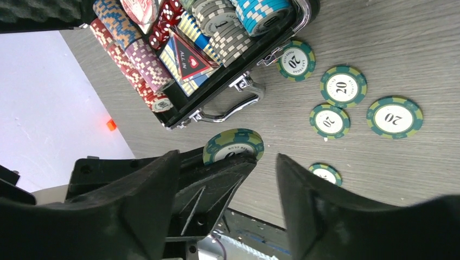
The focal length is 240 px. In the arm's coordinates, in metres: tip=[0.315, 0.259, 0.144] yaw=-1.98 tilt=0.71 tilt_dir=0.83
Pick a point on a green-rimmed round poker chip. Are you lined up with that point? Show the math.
Green-rimmed round poker chip: at (238, 140)
Where the gripper would land if lowered straight down: (226, 157)
Error right in the image ≈ 0.006 m
Error up in the image ≈ 0.014 m
Image right, in the arm's axes = (cos(yaw), sin(yaw)) = (cos(-1.98), sin(-1.98)) = (-0.398, -0.917)
Image up, in the arm's axes = (-sin(yaw), cos(yaw)) = (0.917, -0.398)
Move = error right × image right + error up × image up = 0.006 × (-0.398, -0.917) + 0.014 × (0.917, -0.398) = (0.010, -0.011) m
Target = tip + move = (0.315, 0.259) + (0.010, -0.011) = (0.325, 0.248) m
Length of the move = √(0.010² + (-0.011)²) = 0.015 m
Lined up (within 0.02 m)? 0.015 < 0.02, so yes
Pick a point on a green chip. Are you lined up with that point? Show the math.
Green chip: at (395, 115)
Where the gripper would land if lowered straight down: (226, 157)
Error right in the image ≈ 0.075 m
Error up in the image ≈ -0.004 m
Image right, in the arm's axes = (cos(yaw), sin(yaw)) = (cos(-1.98), sin(-1.98)) = (-0.398, -0.917)
Image up, in the arm's axes = (-sin(yaw), cos(yaw)) = (0.917, -0.398)
Move = error right × image right + error up × image up = 0.075 × (-0.398, -0.917) + (-0.004) × (0.917, -0.398) = (-0.034, -0.067) m
Target = tip + move = (0.315, 0.259) + (-0.034, -0.067) = (0.281, 0.192) m
Length of the move = √((-0.034)² + (-0.067)²) = 0.075 m
Lined up (within 0.02 m)? 0.075 ≥ 0.02, so no
